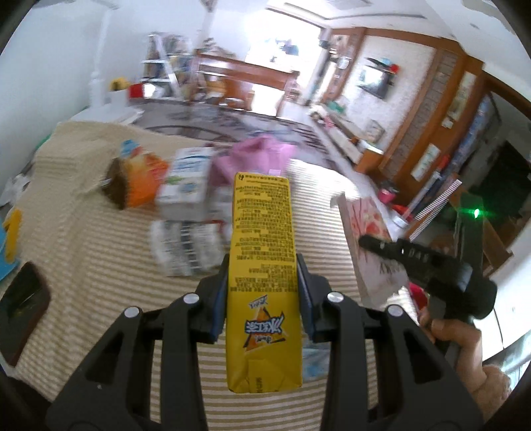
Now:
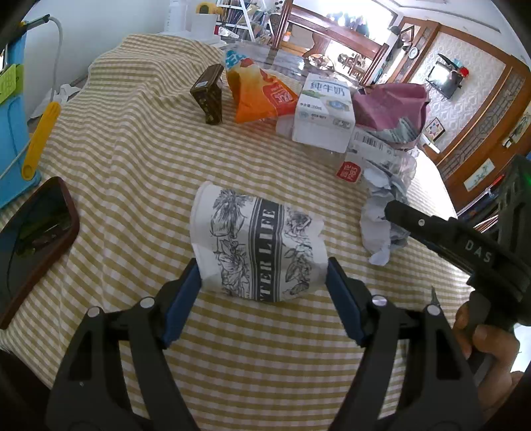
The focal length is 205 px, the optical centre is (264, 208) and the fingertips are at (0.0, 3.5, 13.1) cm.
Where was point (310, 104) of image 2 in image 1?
[166, 195]
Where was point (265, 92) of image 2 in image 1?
[149, 177]
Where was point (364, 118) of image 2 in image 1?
[226, 178]
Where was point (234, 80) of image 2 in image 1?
[128, 171]
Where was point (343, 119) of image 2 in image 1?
[190, 202]
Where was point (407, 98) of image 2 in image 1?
[254, 154]
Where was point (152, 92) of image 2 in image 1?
[78, 187]
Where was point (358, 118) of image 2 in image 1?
[223, 181]
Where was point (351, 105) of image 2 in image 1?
[204, 180]
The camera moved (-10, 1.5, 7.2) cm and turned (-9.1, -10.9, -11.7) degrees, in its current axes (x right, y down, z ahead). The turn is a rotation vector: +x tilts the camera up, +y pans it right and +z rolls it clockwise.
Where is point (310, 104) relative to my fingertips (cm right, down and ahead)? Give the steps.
Match in image 1: (166, 195)
Lens distortion: too large to triangulate
Depth ~ 15.9 cm
Right of the camera ~ 4.0 cm
Down from the camera ~ -9.1 cm
Offset = (right, down, depth) - fingertips = (4.0, -9.1, 15.9) - (0.0, 3.5, 13.1) = (4.0, -12.6, 2.8) cm
If I closed now, would that point be between the fingertips? no
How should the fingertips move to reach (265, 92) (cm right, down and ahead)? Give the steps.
Match in image 1: (149, 177)
Lens distortion: too large to triangulate
Depth ~ 20.1 cm
Right of the camera ~ 0.1 cm
Down from the camera ~ -12.8 cm
Offset = (right, down, depth) - fingertips = (0.1, -12.8, 20.1) - (0.0, 3.5, 13.1) = (0.1, -16.3, 7.0) cm
If I closed now, would that point be between the fingertips? no
